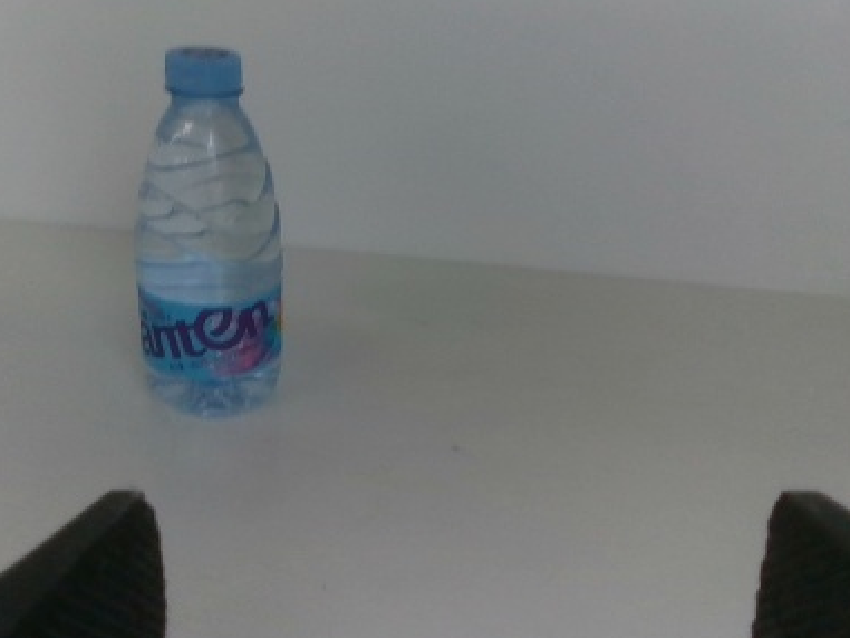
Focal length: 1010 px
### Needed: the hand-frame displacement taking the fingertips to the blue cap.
Left: 98 mm, up: 9 mm and forward: 333 mm.

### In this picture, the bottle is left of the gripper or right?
Left.

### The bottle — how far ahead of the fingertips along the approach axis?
325 mm.

